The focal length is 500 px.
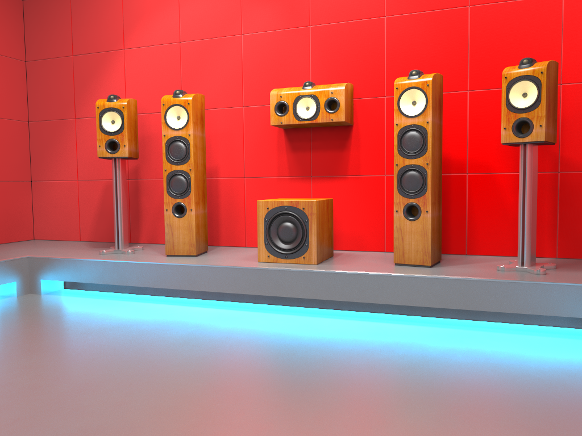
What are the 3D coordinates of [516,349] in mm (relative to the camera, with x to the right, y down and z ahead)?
(940, 551, 2101)

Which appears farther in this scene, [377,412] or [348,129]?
[348,129]

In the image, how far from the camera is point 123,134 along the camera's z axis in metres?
3.30

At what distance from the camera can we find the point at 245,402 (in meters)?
1.62

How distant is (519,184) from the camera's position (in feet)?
8.31

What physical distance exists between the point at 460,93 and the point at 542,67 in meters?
0.69

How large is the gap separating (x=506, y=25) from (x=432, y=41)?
0.42 meters

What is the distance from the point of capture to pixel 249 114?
3549 mm

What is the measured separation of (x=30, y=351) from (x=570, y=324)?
97.1 inches

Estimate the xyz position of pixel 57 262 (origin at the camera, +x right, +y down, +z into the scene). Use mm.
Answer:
(-1495, 285, 3223)

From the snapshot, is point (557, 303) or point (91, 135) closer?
point (557, 303)

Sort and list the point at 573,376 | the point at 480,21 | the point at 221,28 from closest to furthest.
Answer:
the point at 573,376, the point at 480,21, the point at 221,28

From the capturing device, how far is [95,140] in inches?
158

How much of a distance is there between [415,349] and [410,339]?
139 millimetres

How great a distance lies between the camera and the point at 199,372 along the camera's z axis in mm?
1898

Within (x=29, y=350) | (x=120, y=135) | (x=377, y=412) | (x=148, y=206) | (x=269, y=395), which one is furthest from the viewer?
(x=148, y=206)

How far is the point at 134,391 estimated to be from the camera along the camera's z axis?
1725mm

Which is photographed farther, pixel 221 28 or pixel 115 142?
pixel 221 28

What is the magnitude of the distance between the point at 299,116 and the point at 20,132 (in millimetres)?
2508

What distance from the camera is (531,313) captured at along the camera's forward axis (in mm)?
2279

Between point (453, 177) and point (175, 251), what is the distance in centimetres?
179

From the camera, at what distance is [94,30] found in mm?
3956

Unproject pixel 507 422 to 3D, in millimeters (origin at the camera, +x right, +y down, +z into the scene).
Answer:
(633, 598, 1474)
